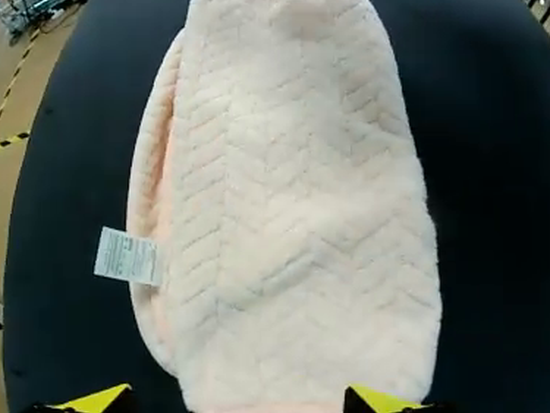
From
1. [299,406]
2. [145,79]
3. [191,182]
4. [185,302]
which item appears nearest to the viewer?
[299,406]

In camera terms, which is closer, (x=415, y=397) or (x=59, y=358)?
(x=415, y=397)

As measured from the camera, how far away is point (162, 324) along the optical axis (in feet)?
0.600

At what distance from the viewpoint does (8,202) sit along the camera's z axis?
39.09 inches

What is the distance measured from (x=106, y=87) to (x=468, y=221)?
0.338 m

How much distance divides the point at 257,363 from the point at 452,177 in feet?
0.647

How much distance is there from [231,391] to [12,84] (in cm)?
197.2

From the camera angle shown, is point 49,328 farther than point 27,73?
No

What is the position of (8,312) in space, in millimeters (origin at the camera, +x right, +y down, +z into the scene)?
(-249, 87, 199)

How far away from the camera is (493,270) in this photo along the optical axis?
7.71 inches

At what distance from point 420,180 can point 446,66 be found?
0.148 m

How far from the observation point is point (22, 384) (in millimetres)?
176

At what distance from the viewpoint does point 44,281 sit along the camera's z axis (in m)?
0.207

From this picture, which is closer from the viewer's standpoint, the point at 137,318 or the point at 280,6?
the point at 137,318

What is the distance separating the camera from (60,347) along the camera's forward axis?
0.621ft

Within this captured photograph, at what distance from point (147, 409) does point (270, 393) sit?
0.100 metres

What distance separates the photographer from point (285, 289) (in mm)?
174

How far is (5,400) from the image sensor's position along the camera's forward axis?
74.3cm

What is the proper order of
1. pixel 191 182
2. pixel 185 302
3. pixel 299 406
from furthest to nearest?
pixel 191 182 → pixel 185 302 → pixel 299 406

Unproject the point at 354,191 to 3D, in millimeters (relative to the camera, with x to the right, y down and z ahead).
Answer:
(50, -11, 193)

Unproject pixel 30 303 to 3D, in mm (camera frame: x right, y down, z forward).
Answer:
(-214, 76, 201)

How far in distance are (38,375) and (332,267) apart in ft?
0.849

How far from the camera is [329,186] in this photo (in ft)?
0.638
